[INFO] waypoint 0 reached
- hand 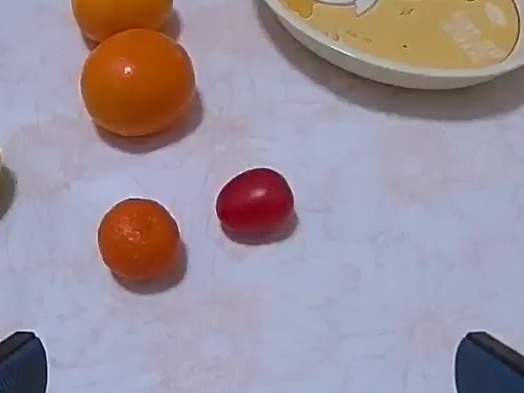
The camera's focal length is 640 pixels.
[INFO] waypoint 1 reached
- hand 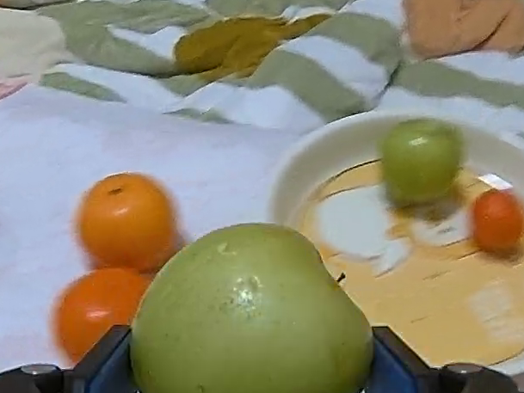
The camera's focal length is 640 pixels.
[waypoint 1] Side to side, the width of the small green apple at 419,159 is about 5 cm.
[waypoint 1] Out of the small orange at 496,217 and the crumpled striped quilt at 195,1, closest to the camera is the small orange.
